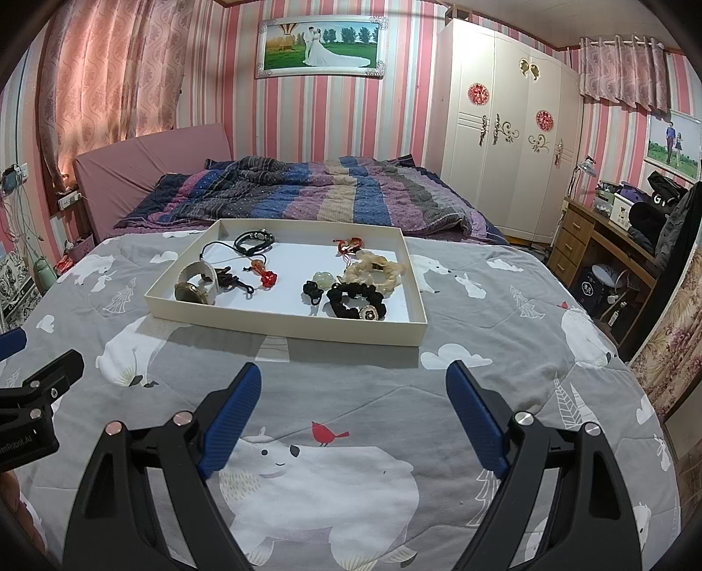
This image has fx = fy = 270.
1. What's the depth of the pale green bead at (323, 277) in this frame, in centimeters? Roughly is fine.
35 cm.
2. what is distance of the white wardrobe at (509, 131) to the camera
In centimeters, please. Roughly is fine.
186 cm.
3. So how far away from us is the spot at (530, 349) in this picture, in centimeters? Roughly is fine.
27 cm.
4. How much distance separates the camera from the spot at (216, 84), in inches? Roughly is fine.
80 in.
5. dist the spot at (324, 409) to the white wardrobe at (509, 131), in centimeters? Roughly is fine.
269 cm.
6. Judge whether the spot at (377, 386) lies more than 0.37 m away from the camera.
No.
